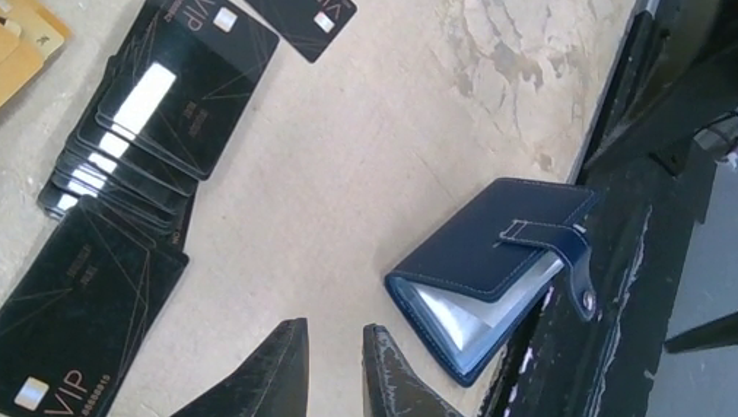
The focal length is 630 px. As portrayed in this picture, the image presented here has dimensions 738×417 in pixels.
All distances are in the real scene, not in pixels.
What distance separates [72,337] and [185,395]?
0.056 metres

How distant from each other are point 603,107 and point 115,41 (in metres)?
0.353

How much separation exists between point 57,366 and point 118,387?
26mm

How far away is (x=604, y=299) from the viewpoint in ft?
1.410

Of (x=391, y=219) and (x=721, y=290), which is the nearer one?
(x=391, y=219)

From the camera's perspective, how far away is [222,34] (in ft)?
0.991

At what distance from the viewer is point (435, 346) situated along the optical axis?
13.64 inches

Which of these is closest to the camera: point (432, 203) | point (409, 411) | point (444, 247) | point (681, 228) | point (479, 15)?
point (409, 411)

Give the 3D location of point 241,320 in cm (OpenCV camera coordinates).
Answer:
(-6.2, 5.4, 30.1)

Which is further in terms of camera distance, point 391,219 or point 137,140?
point 391,219

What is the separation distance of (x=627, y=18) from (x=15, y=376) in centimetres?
50.9

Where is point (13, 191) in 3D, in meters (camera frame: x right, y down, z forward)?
(-0.149, -0.007, 0.262)

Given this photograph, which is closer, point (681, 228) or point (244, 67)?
point (244, 67)

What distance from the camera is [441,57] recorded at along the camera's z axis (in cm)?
40.6

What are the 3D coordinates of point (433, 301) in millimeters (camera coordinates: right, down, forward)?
(35, 50, 338)

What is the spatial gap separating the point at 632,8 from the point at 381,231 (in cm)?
33.5

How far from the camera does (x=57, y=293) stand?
25.5 cm

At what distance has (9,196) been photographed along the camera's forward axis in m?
0.261

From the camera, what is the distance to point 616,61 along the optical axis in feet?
1.664

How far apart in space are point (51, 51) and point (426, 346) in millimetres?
237

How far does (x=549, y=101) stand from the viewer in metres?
0.453

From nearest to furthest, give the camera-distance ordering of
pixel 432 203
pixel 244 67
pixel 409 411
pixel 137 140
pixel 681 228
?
pixel 409 411
pixel 137 140
pixel 244 67
pixel 432 203
pixel 681 228

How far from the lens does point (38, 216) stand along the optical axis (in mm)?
265
